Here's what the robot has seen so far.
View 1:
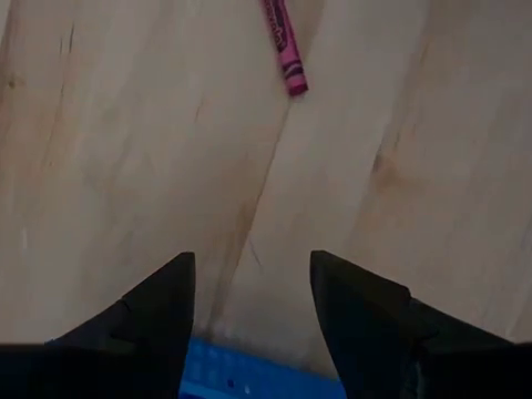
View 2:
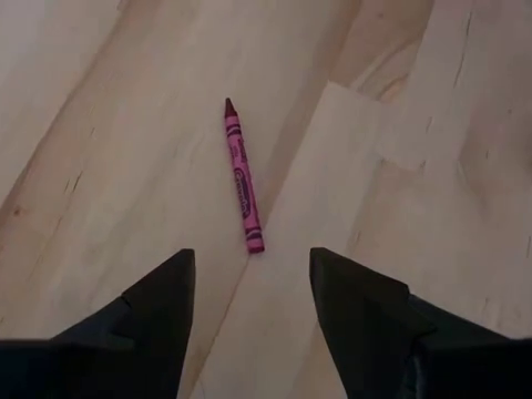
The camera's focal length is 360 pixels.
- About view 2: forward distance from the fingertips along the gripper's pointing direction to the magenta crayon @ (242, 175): 101 mm
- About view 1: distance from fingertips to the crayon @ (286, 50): 102 mm
